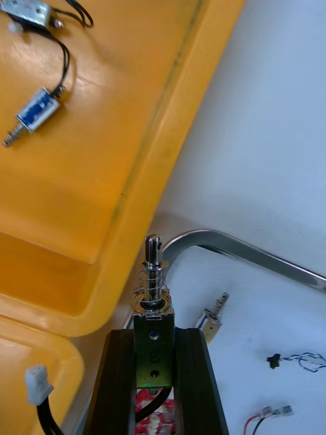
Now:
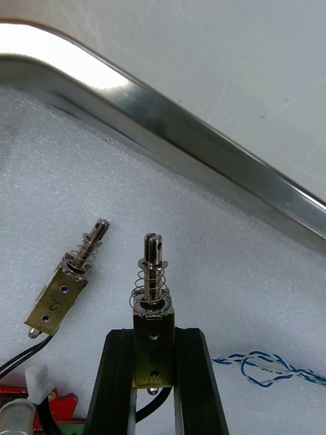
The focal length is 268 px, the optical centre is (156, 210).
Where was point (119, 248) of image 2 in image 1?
[232, 303]
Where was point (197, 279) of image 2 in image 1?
[272, 316]
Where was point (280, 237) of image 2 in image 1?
[316, 291]
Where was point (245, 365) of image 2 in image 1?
[301, 360]
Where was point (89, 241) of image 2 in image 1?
[219, 303]
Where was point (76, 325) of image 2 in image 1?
[210, 342]
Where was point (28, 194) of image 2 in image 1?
[190, 283]
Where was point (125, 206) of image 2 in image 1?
[235, 283]
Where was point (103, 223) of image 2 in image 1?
[226, 295]
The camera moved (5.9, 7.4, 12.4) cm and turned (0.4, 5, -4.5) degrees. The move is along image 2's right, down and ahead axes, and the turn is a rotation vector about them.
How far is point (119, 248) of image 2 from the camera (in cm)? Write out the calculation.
Match in image 1: (232, 303)
Lens distortion: small
Without the rotation = (232, 303) rotated by (-0.4, -5, 4.5) degrees = (200, 308)
Disparity in x = 200 - 119 = 81 px
Pixels from centre = 200 - 156 = 44 px
Depth = (focal length · move right - pixels from centre · move ahead) / disparity = (268 · 5.9 - 44 · 12.4) / 81 = (1581.2 - 545.6) / 81 = 1035.6 / 81 = 12.8 cm
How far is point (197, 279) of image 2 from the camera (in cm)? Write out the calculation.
Match in image 1: (272, 316)
Lens distortion: small
Without the rotation = (272, 316) rotated by (-0.4, -5, 4.5) degrees = (237, 322)
Disparity in y = 322 - 279 = 43 px
Pixels from centre = 322 - 210 = 112 px
Depth = (focal length · move down - pixels from centre · move ahead) / disparity = (268 · 7.4 - 112 · 12.4) / 43 = (1983.2 - 1388.8) / 43 = 594.4 / 43 = 13.8 cm
